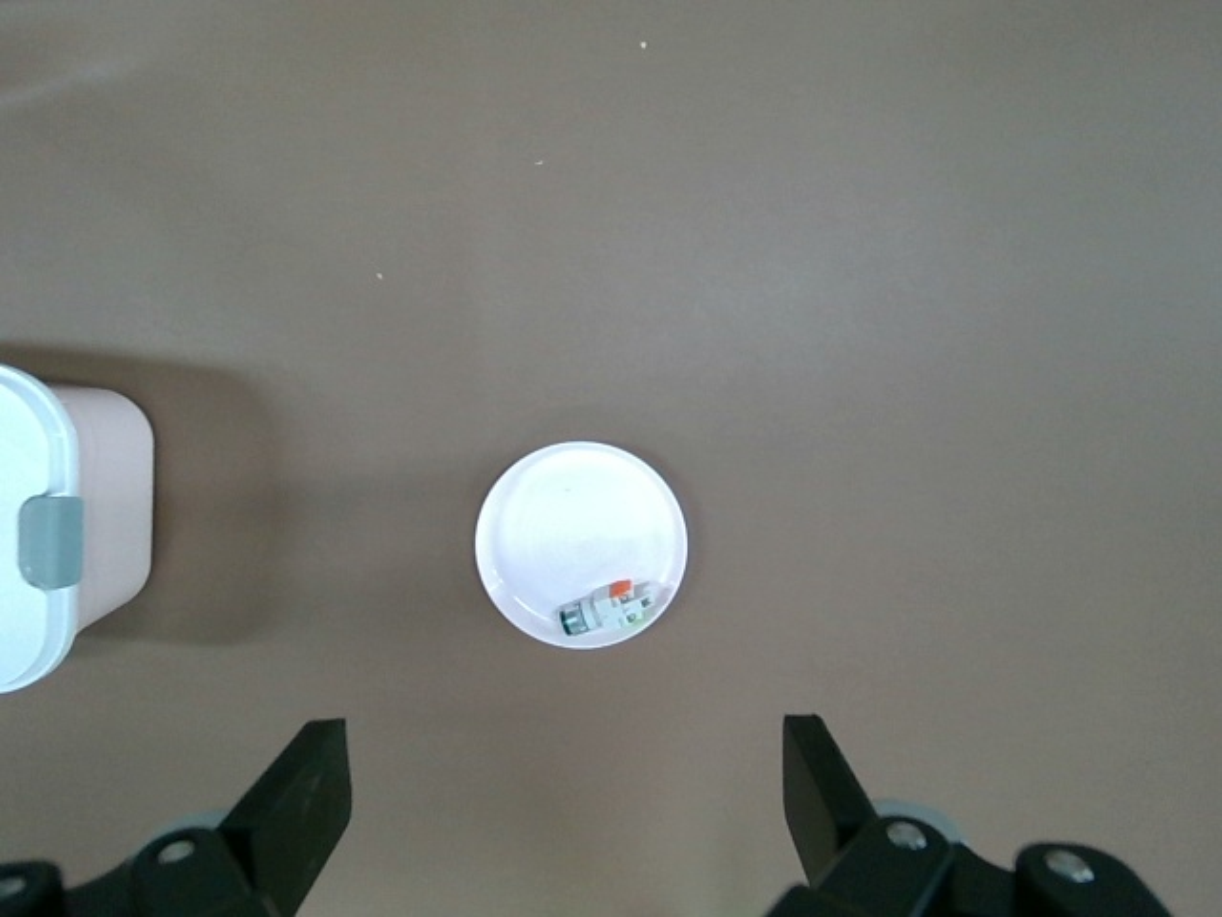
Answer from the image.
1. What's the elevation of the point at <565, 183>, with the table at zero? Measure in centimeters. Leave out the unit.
0.0
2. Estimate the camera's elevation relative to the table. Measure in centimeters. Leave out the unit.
64.8
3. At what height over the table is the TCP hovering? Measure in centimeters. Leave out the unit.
49.3
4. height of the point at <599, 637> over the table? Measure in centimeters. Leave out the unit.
2.1
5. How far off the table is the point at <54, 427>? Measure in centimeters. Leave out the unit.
15.2
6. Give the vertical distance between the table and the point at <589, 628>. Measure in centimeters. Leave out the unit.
2.7
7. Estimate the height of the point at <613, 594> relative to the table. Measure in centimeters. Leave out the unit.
1.7
